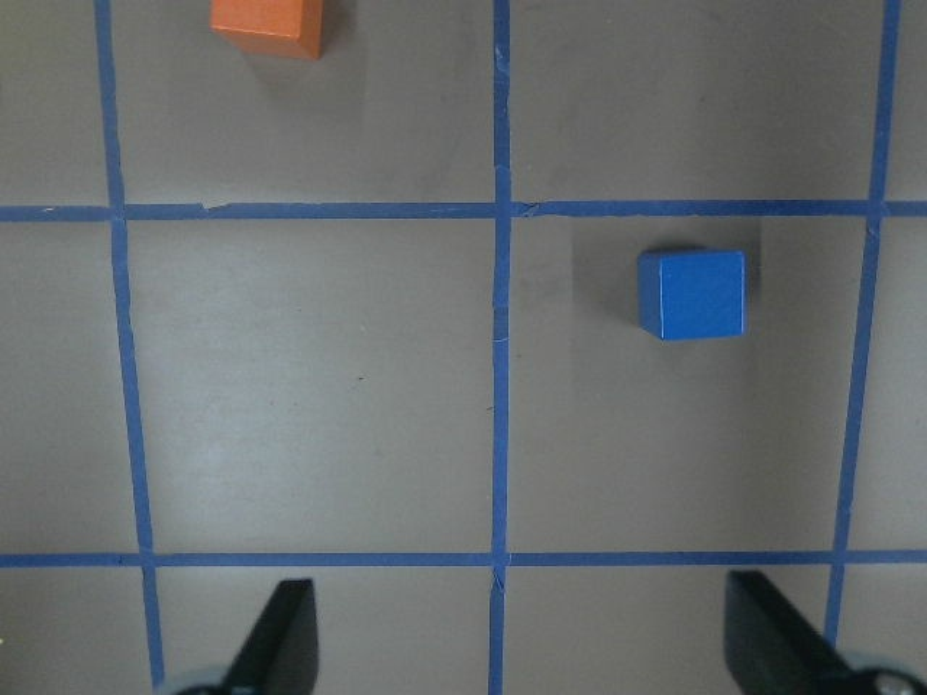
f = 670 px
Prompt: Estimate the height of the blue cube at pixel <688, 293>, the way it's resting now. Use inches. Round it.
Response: About 2 inches.

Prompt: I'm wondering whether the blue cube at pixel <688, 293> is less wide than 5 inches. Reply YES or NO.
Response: YES.

